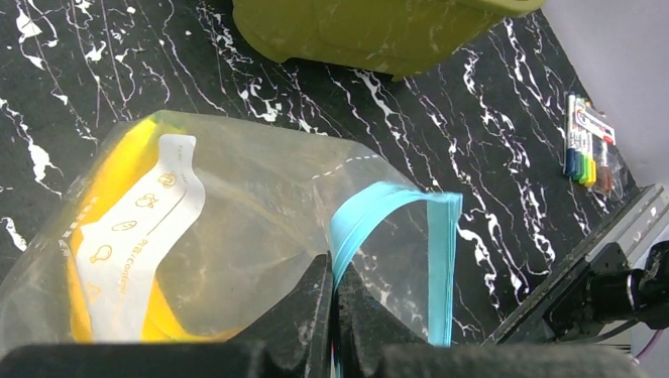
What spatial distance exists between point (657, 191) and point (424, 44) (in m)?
0.556

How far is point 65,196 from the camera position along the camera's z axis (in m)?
0.321

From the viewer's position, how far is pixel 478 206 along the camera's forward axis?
514 millimetres

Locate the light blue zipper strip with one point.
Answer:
(440, 257)

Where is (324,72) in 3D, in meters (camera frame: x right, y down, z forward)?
(-0.010, -0.122, 0.464)

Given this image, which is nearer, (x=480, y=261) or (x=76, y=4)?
(x=76, y=4)

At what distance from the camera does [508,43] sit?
2.073 ft

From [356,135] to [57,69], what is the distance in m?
0.269

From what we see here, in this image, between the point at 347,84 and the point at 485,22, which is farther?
the point at 347,84

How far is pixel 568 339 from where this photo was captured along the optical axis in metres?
0.517

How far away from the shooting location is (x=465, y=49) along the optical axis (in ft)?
1.911

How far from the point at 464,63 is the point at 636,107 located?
1.086ft

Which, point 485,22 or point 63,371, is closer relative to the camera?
point 63,371

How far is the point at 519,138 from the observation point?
58.6cm

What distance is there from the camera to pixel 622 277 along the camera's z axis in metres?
0.510

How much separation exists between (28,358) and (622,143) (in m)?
0.866

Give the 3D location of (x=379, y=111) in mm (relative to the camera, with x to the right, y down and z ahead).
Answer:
(50, -85, 485)

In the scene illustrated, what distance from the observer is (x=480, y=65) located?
589mm
